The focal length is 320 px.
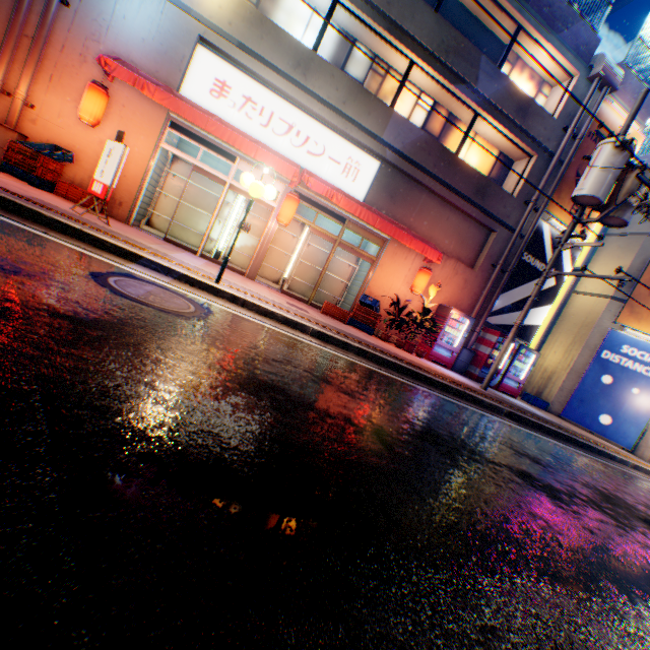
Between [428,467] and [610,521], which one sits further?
[610,521]

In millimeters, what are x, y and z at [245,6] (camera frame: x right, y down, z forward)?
(-2137, -8534, 8711)

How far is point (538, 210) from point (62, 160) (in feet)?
49.3

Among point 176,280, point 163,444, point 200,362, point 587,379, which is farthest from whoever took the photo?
point 587,379

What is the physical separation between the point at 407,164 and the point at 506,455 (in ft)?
31.1

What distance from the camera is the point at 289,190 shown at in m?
10.2

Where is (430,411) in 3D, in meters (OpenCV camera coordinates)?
(1.61, 1.33, 4.98)

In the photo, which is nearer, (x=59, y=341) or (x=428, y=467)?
(x=59, y=341)

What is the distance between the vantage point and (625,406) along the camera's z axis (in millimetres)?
13508

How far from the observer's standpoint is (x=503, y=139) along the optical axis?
1182 cm

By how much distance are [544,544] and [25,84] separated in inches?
496

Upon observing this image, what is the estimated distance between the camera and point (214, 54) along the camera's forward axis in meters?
8.98

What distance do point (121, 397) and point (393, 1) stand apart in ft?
42.5

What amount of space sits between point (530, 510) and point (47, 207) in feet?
26.3

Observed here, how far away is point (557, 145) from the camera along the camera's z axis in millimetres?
11953

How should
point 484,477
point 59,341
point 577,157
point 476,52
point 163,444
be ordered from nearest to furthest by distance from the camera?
point 163,444, point 59,341, point 484,477, point 476,52, point 577,157

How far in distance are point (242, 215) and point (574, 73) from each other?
12.8 meters

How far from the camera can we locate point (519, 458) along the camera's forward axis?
4.71m

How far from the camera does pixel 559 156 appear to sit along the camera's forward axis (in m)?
11.7

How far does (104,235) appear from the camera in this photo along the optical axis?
18.3 ft

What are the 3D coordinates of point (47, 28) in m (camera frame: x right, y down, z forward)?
(-6.50, -6.93, 7.61)

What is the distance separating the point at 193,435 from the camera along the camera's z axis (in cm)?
178

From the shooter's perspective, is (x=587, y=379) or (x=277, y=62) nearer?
(x=277, y=62)
